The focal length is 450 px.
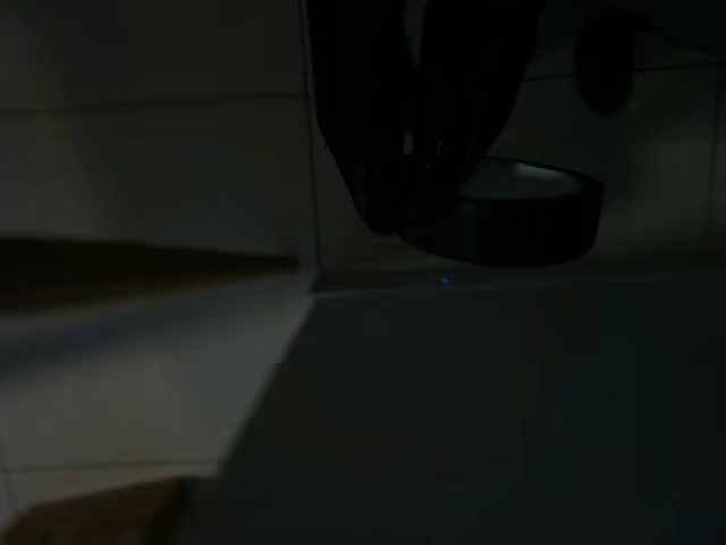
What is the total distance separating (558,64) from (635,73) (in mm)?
101

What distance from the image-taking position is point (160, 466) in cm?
81.0

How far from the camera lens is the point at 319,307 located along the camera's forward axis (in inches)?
22.90

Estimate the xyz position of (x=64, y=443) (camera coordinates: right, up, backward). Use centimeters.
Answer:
(-55.3, -30.1, -82.2)

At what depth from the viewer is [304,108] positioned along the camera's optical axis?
0.640m

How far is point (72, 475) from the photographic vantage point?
83.5 centimetres

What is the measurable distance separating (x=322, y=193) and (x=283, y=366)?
30.6cm

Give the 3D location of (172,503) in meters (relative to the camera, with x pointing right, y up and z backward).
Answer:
(-0.351, -0.411, -0.821)

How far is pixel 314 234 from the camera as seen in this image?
0.677m

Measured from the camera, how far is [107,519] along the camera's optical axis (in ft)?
2.726

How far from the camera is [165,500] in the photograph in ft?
2.693

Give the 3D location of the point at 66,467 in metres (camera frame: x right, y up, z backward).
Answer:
(-0.556, -0.350, -0.833)

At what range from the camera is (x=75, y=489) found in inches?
33.12

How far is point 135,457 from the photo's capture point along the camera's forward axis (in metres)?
0.813
